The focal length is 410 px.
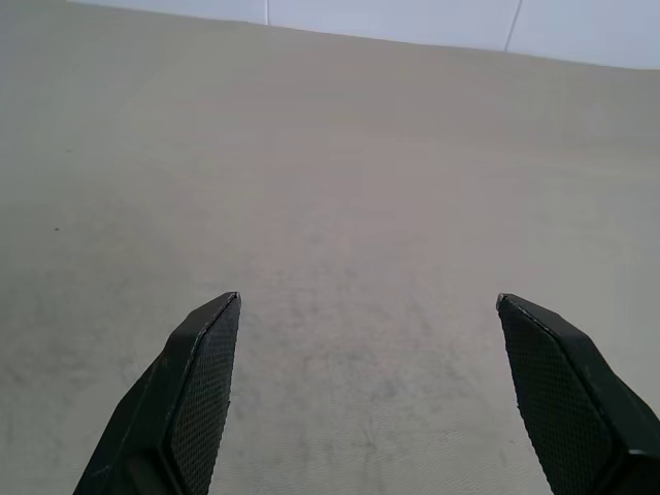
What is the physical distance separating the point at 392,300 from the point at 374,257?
32 mm

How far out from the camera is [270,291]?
0.223 metres

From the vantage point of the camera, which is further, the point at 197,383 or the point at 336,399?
the point at 336,399

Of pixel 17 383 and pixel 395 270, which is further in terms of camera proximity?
pixel 395 270

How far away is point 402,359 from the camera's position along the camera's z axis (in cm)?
20.2

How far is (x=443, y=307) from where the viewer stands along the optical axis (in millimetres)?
224

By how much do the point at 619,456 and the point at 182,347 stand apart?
0.075 metres

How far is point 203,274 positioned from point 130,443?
0.549ft

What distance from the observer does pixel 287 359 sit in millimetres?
198

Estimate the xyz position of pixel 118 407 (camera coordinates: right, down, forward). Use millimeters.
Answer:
(-35, 27, 67)

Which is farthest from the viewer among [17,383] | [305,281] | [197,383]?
[305,281]

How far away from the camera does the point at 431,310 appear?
22.2 centimetres

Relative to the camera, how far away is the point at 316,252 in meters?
0.245

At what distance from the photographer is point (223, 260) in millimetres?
233

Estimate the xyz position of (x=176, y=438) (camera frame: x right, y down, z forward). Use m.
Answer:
(-0.024, 0.032, 0.066)

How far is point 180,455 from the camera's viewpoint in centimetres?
6.6

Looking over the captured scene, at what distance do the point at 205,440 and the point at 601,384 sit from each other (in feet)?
0.237

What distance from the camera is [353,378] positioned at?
0.635 ft

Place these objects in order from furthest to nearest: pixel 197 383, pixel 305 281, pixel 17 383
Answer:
pixel 305 281
pixel 17 383
pixel 197 383

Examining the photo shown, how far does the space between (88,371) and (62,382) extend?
1.1 cm

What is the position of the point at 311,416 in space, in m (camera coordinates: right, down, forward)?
(-0.006, 0.076, 0.180)

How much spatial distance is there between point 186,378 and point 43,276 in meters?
0.192

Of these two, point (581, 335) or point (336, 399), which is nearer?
point (581, 335)
